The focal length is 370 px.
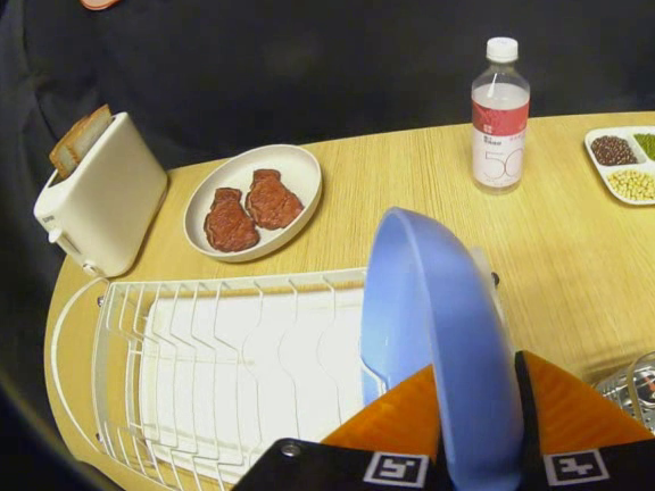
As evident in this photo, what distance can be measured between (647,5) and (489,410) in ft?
2.097

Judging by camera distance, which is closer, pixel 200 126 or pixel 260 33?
pixel 260 33

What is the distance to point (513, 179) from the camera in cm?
36.2

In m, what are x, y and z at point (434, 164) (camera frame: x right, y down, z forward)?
(0.133, -0.119, 0.448)

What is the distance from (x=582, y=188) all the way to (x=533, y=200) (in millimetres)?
67

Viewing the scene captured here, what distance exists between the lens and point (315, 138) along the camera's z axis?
0.647 m

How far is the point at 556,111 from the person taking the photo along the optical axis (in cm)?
49.6

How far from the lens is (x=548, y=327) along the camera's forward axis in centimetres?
27.2

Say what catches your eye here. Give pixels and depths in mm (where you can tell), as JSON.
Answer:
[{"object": "blue plate", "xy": [438, 326], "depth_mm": 99}, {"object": "white toaster", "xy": [99, 198]}, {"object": "water bottle", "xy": [500, 116]}, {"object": "white wire dish rack", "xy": [223, 363]}]

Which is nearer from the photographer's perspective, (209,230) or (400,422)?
(400,422)

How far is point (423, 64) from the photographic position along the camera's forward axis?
0.485 m

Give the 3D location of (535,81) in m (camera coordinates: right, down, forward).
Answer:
(0.305, -0.299, 0.461)

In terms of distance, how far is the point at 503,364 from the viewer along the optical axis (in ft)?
0.297

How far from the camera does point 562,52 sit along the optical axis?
0.405 m

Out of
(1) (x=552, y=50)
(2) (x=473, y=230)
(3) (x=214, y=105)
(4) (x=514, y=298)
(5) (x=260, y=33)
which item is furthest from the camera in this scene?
(3) (x=214, y=105)

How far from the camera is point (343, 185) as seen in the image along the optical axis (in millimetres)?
470

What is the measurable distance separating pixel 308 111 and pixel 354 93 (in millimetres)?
89

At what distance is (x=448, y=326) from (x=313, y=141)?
607mm
